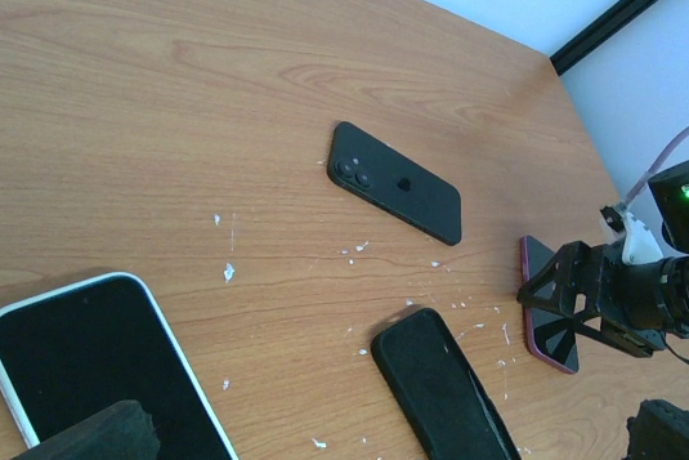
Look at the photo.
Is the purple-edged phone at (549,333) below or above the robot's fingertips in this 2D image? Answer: Above.
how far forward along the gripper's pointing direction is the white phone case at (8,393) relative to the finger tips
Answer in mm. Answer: 97 mm.
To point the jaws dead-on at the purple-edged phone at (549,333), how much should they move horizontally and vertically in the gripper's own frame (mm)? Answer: 157 mm to the right, 211 mm down.
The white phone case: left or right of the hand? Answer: Left.
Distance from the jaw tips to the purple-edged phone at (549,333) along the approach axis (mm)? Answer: 344 mm.
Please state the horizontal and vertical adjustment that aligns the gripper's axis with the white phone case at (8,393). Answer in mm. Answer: 166 mm to the left, 77 mm down.
